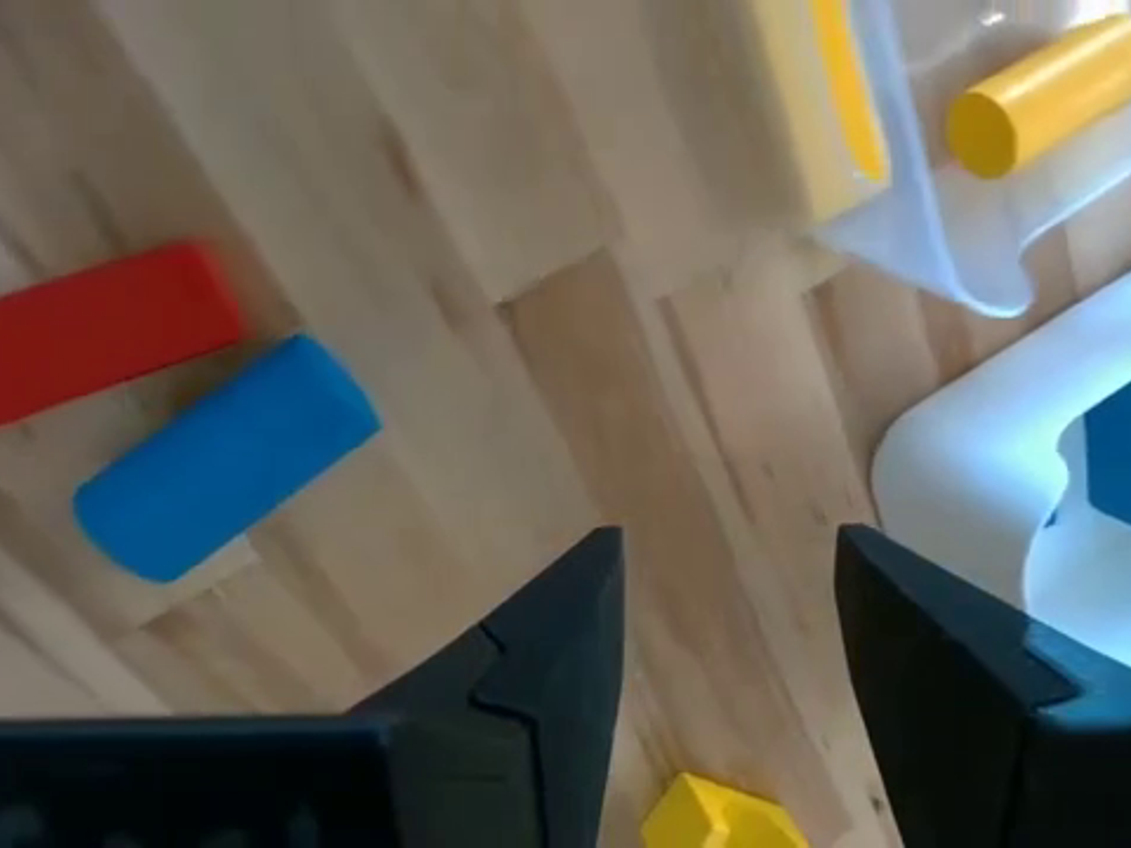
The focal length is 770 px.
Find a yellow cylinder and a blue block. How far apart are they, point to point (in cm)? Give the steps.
Yellow cylinder: pixel (1089, 71), depth ≈ 23.8 cm
Blue block: pixel (189, 491), depth ≈ 17.4 cm
Offset across the image ≈ 27.4 cm
Depth offset = 23.8 − 17.4 = 6.4 cm
Total distance = √(offset across the image² + depth offset²) = √(27.4² + 6.4²) = 28.1 cm
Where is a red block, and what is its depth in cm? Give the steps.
Location: (121, 319)
Opposite edges: (35, 287), (73, 396)
Span in pixels = √((73 − 35)² + (396 − 287)²) = 115 px
True span ≈ 2.4 cm
Depth = focal length × true span ÷ span in pixels = 770 × 2.4 ÷ 115 = 16.1 cm
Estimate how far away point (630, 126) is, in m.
0.215
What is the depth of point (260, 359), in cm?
18.6
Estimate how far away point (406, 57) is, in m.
0.189
